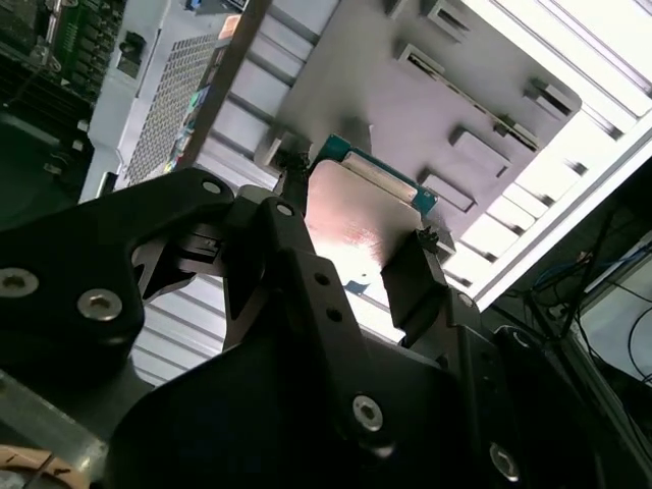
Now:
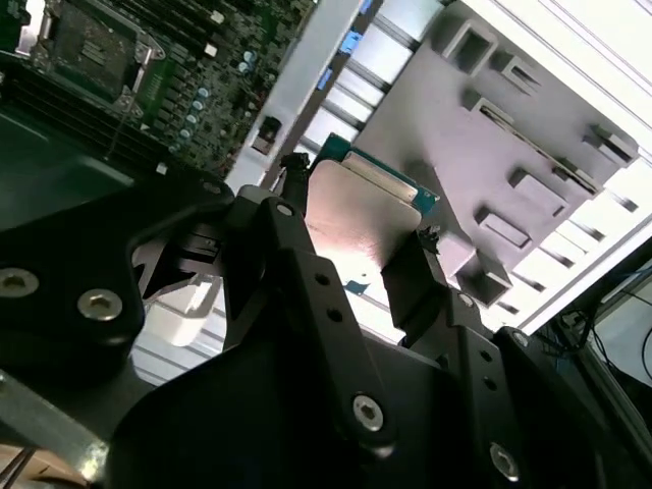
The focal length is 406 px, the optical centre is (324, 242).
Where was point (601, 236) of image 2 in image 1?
[551, 202]
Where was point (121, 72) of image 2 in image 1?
[32, 20]
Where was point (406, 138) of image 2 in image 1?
[339, 93]
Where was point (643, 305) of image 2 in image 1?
[629, 296]
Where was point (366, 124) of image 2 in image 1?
[296, 80]
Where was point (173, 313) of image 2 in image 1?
hidden
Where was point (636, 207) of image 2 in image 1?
[586, 170]
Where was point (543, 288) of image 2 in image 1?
[495, 259]
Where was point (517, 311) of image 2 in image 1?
[469, 283]
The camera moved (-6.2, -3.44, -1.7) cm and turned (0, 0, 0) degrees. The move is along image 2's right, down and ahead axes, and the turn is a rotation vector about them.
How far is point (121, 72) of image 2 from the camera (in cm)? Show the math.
In image 1: (32, 20)
Lens distortion: small
With the camera's turn undone = (32, 20) rotated by (0, 0, 0) degrees = (32, 20)
Parallax in x = 32 - 121 = -89 px
Pixels from centre = 32 - 324 = -292 px
Depth = (focal length * move right - pixels from centre * move ahead) / parallax = (406 * (-6.2) - (-292) * (-1.7)) / (-89) = (-2517.2 - 496.4) / (-89) = -3013.6 / (-89) = 33.9 cm
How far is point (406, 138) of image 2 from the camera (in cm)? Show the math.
In image 1: (339, 93)
Lens distortion: small
With the camera's turn undone = (339, 93) rotated by (0, 0, 0) degrees = (339, 93)
Parallax in x = 339 - 406 = -67 px
Pixels from centre = 339 - 324 = 15 px
Depth = (focal length * move right - pixels from centre * move ahead) / parallax = (406 * (-6.2) - 15 * (-1.7)) / (-67) = (-2517.2 - (-25.5)) / (-67) = -2491.7 / (-67) = 37.2 cm
